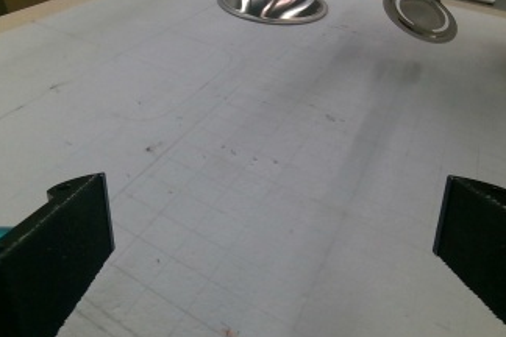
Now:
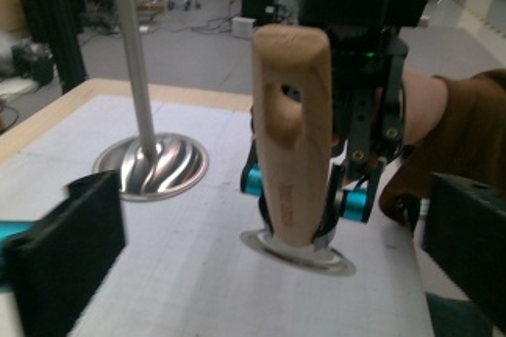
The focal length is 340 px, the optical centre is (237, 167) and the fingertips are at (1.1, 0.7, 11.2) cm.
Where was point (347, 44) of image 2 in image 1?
out of view
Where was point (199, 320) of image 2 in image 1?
[313, 97]
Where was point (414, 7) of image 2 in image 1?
out of view
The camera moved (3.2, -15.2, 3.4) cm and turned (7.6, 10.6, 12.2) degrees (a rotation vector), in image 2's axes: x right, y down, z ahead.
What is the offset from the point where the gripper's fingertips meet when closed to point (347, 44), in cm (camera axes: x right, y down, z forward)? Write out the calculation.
Same point in image 1: out of view, so can't triangulate
Estimated depth ≈ 19.3 cm
Right of the camera = (x - centre x) × depth / focal length = (347 - 237) × 19.3 / 340 = 6.2 cm
Down from the camera = (y - centre y) × depth / focal length = (44 - 167) × 19.3 / 340 = -7.0 cm
From the fingertips = (right, down, depth) - fingertips = (6.2, -7.0, 19.3) - (1.1, 0.7, 11.2) = (5.1, -7.7, 8.1) cm
Between the fingers? no
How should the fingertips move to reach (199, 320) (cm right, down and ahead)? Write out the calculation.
Same point in image 1: (313, 97)
Lens distortion: small
With the camera's turn undone = (313, 97) rotated by (-7.6, -10.6, -12.2) degrees = (237, 136)
Parallax in y = 136 - 320 = -184 px
Pixels from centre = 136 - 167 = -31 px
Depth = (focal length × move down - pixels from centre × move ahead) / parallax = (340 × (-15.2) - (-31) × 3.4) / (-184) = (-5168 - (-105.4)) / (-184) = -5062.6 / (-184) = 27.5 cm
Right of the camera = (x - centre x) × depth / focal length = (199 - 237) × 27.5 / 340 = -3.1 cm
Down from the camera = (y - centre y) × depth / focal length = (320 - 167) × 27.5 / 340 = 12.4 cm
From the fingertips = (right, down, depth) - fingertips = (-3.1, 12.4, 27.5) - (1.1, 0.7, 11.2) = (-4.2, 11.7, 16.3) cm
Between the fingers? no
